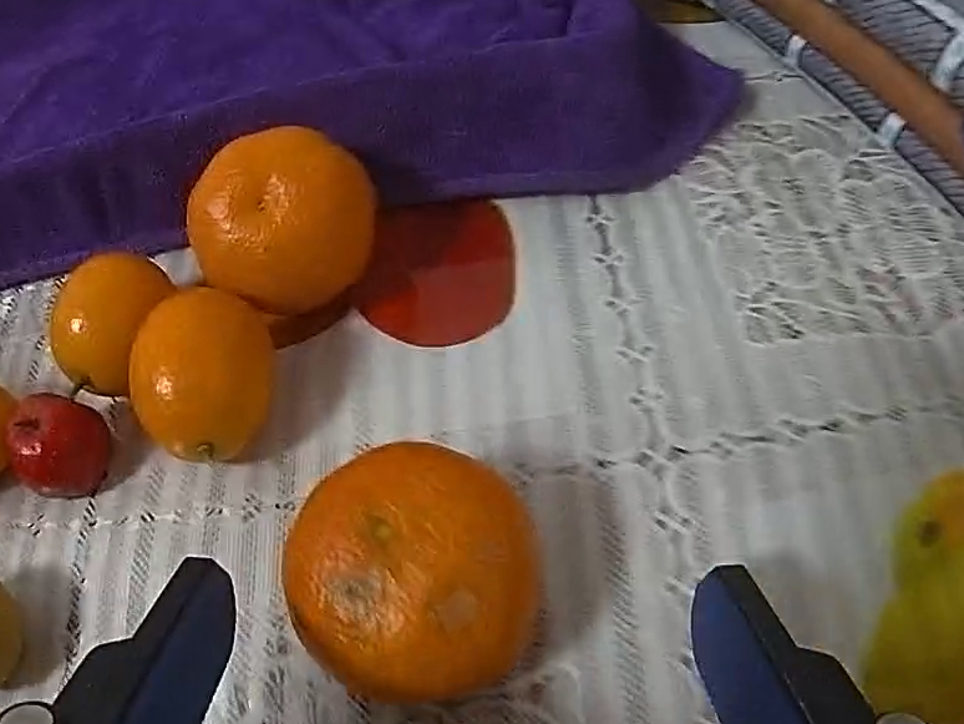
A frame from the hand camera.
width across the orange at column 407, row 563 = 3.9 cm.
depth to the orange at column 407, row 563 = 10.7 cm.
